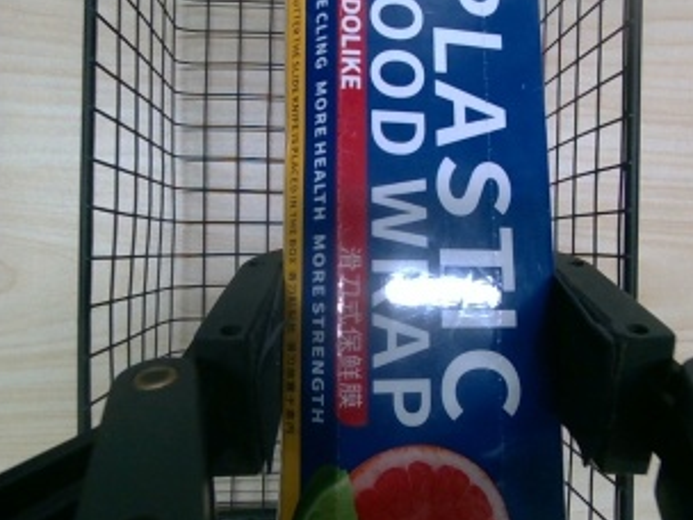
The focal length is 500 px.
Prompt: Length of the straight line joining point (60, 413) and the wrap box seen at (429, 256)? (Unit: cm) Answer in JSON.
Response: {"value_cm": 19.1}

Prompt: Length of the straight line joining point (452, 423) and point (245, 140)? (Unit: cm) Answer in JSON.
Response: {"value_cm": 15.7}

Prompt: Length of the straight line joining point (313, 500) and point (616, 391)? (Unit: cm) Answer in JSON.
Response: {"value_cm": 4.8}

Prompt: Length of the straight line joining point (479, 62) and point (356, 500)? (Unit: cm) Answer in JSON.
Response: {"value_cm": 7.9}

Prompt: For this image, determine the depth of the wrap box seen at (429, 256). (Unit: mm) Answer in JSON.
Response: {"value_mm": 84}

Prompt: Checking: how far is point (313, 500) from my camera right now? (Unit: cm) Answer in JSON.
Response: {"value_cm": 7.6}

